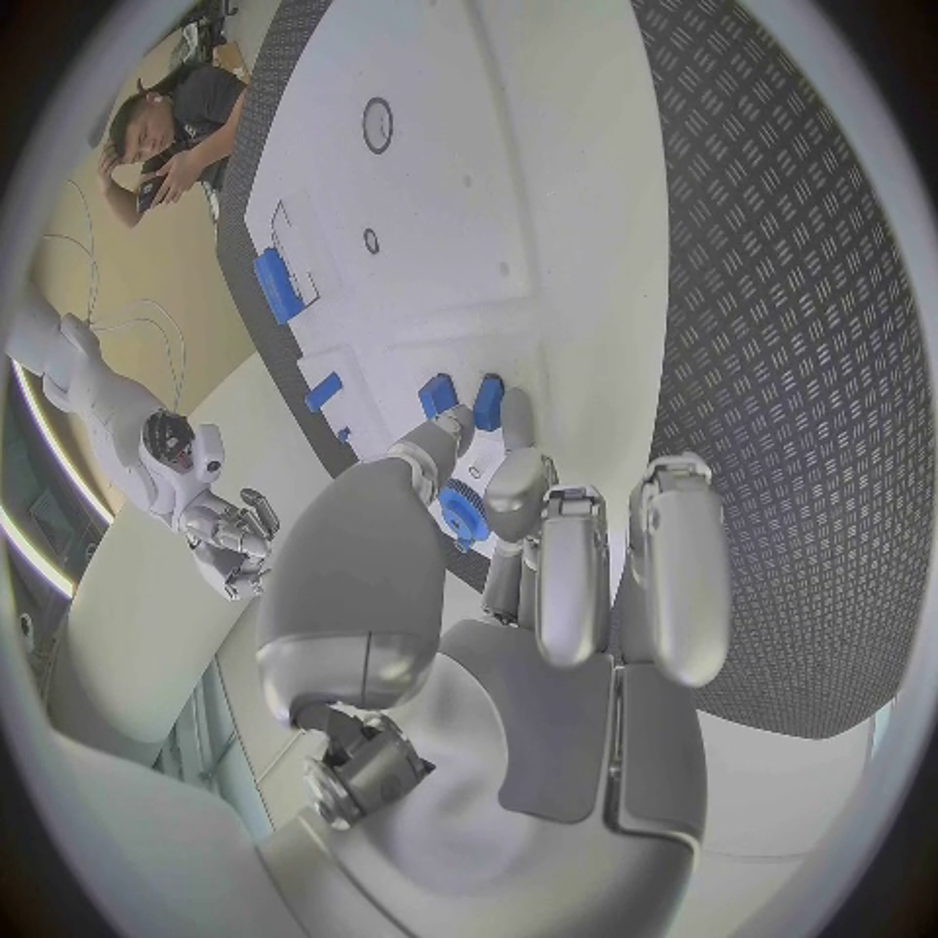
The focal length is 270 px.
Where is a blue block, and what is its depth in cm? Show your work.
Position in the image: (438, 395)
Endpoints: (421, 403), (454, 386)
Size in the image = √((454 - 421)² + (403 - 386)²) = 37 px
Physical size ≈ 2.0 cm
Depth = focal length × physical size / size in the image = 270 × 2.0 / 37 = 14.6 cm
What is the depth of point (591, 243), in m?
0.071
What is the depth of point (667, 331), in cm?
7.6
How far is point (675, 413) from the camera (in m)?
0.091
